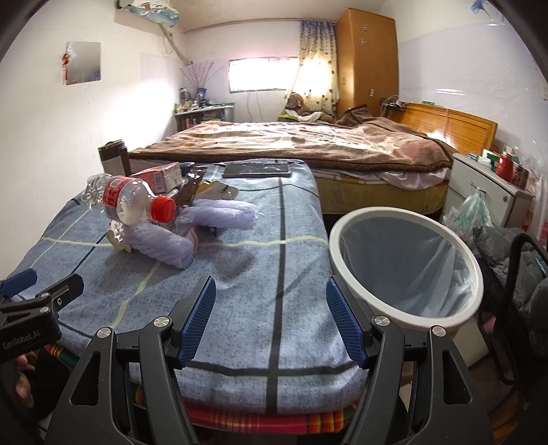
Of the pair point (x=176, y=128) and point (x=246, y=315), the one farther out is point (x=176, y=128).
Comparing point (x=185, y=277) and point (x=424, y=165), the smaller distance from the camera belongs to point (x=185, y=277).
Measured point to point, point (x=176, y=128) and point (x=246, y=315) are two thousand eight hundred ninety-one millimetres apart.
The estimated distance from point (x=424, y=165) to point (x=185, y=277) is one thousand fifty-one millimetres.
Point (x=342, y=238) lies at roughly two hundred eighty-five millimetres from the camera.
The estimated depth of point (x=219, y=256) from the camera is two hundred forty-four millimetres.
